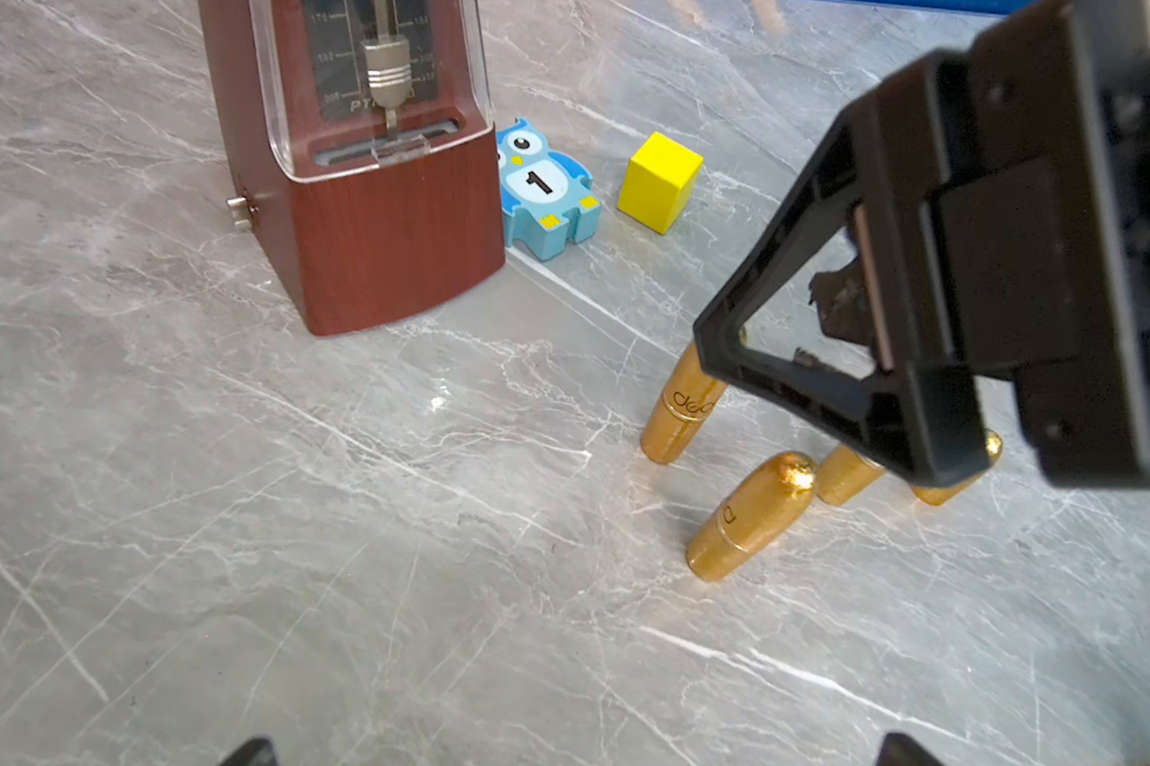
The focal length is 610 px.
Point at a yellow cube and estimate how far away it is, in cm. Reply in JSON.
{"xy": [663, 167], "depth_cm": 29.8}
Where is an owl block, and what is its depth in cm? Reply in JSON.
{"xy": [549, 185], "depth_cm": 29.2}
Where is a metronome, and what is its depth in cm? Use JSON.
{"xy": [339, 13], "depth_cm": 18.1}
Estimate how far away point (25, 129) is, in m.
0.270
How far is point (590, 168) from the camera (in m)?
0.334
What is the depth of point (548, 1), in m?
0.413
